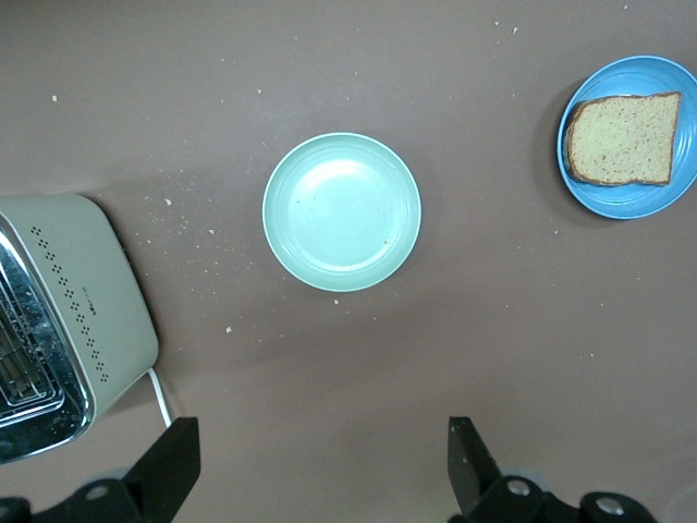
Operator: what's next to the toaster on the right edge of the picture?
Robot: the toaster's on the left edge
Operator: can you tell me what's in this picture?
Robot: a crumb-speckled surface with a toaster, bread on a blue plate, an empty pale green plate and parts of a black gripper.
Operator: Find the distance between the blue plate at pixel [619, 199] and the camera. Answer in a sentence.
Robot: The estimated depth of the blue plate at pixel [619, 199] from the camera is 554mm.
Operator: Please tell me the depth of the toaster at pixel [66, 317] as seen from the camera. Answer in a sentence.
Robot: The z-distance from the camera to the toaster at pixel [66, 317] is 396mm.
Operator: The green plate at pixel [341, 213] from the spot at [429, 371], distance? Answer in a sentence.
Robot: A straight line from the green plate at pixel [341, 213] to the spot at [429, 371] would be 256mm long.
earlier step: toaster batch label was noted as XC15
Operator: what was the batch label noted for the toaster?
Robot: it was XC15
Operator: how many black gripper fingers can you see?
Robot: there are two black gripper fingers.
